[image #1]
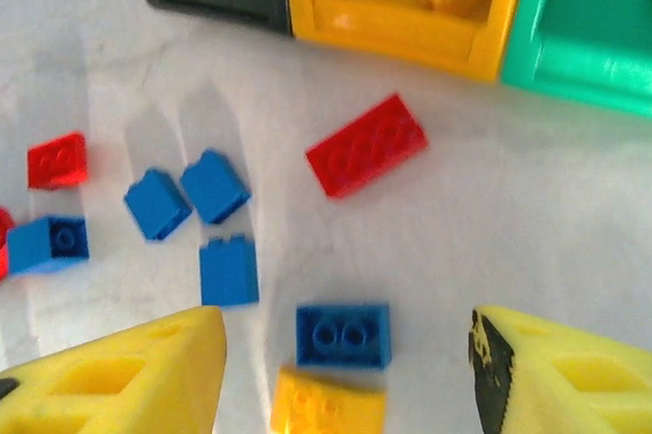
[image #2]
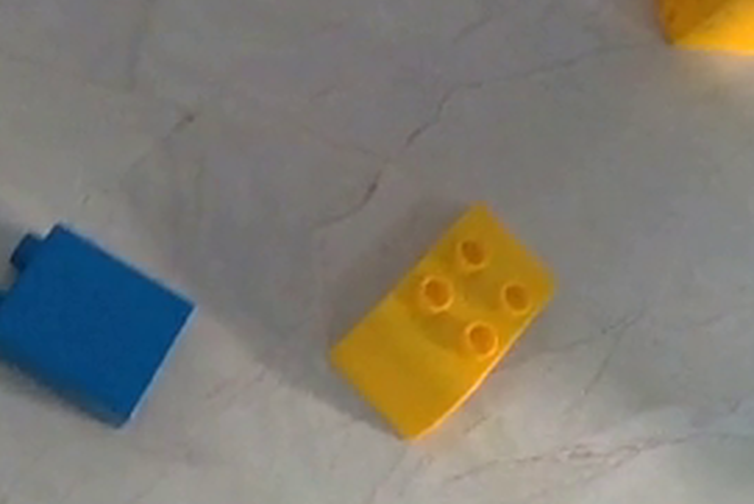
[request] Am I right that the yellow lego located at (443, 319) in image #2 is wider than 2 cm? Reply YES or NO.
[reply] YES
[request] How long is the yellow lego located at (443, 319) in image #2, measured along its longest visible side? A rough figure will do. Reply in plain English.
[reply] close to 6 cm
